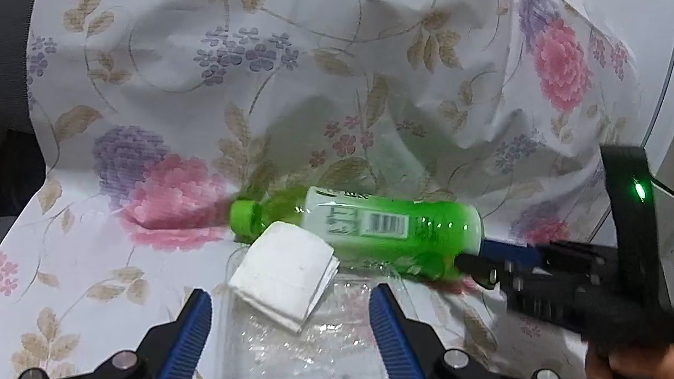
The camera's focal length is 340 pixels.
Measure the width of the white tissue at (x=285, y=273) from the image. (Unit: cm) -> 5.8
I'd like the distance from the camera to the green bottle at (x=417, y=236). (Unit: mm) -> 248
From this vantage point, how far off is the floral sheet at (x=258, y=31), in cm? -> 21.8
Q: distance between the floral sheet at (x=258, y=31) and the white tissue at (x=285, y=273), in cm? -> 17.4
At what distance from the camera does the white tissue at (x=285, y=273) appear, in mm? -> 217
